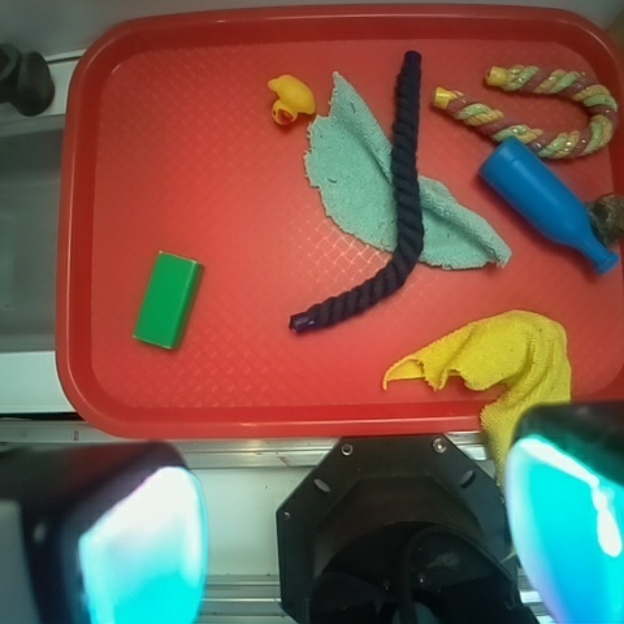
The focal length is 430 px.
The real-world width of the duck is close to 0.03 metres.
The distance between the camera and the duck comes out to 0.31 metres.
